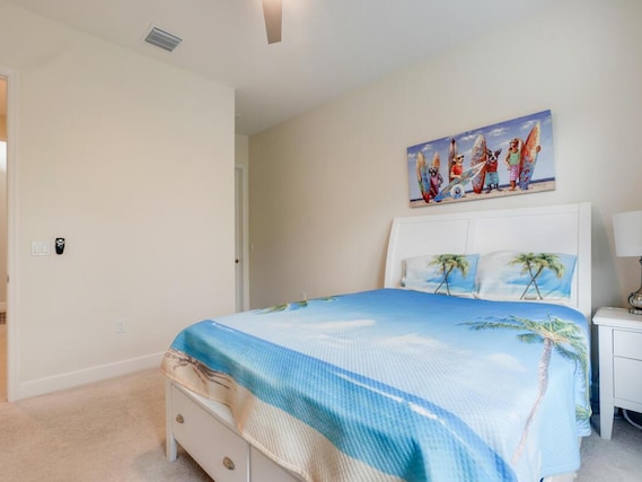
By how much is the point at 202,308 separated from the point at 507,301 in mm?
2763

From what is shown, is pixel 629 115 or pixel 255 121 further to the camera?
pixel 255 121

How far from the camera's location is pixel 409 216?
326 centimetres

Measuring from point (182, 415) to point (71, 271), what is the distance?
1774 mm

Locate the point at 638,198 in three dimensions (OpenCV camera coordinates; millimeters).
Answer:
(2036, -276, 2113)

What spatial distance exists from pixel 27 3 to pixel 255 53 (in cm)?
164

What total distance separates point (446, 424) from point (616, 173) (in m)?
2.39

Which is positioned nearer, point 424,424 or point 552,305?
point 424,424

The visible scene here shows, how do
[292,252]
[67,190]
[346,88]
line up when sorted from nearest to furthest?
[67,190]
[346,88]
[292,252]

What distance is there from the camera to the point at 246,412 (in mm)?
1149

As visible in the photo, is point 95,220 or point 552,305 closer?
point 552,305

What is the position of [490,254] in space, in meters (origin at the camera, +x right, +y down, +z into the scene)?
(1.27, 0.10, 2.47)

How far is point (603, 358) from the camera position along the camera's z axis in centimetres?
187

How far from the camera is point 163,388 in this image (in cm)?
254

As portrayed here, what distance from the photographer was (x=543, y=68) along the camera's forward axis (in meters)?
2.45

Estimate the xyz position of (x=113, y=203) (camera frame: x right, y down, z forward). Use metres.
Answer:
(-1.81, -0.32, 2.82)

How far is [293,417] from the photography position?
3.24 feet

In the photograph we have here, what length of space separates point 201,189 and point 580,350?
3.24 meters

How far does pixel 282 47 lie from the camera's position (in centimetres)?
288

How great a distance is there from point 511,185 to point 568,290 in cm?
90

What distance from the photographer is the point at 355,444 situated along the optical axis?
0.80m

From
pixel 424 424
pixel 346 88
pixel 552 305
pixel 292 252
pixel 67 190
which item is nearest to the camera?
pixel 424 424

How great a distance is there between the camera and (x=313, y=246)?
4.20 metres
